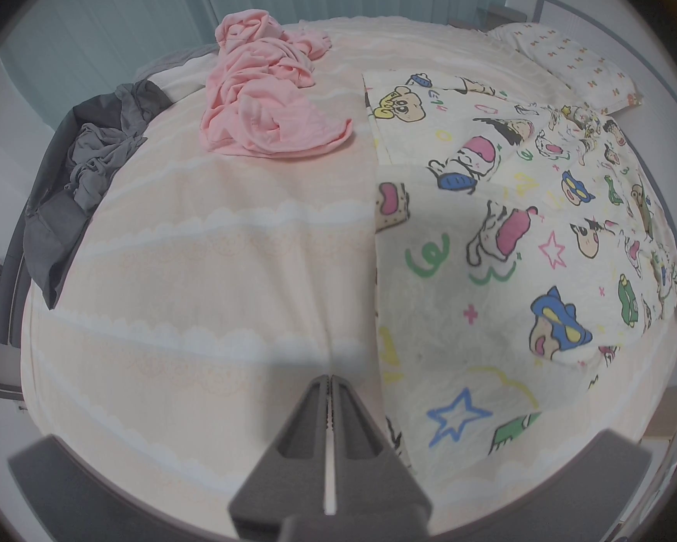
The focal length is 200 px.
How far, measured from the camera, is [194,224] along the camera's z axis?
0.396ft

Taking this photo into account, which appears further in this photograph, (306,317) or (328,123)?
(328,123)

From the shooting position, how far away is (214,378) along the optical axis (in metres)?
0.084

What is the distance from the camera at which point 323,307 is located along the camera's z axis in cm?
9.4

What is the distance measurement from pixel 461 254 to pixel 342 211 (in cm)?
6.7

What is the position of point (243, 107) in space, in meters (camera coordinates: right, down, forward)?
(-0.069, -0.123, 0.115)

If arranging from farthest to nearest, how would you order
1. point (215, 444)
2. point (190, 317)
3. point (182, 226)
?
point (182, 226) → point (190, 317) → point (215, 444)

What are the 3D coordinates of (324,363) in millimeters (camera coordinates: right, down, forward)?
(-6, 42, 84)

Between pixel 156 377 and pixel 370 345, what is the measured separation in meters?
0.129

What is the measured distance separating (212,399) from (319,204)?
4.87 inches

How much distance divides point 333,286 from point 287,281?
24 mm

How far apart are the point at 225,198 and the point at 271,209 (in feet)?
0.139

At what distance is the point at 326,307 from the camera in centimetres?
9.4

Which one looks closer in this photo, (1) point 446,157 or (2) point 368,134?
(1) point 446,157

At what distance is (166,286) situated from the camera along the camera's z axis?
0.106 m

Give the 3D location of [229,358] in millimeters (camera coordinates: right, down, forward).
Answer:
(-55, 45, 88)

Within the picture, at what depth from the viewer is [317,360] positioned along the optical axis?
3.35 inches

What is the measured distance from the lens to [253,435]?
0.074 m

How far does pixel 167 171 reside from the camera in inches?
5.87

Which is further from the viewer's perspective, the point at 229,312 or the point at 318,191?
the point at 318,191

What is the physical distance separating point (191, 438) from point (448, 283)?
5.87 inches

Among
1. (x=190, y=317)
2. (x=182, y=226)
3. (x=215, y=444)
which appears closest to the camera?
(x=215, y=444)

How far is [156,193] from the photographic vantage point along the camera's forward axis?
14.0 cm
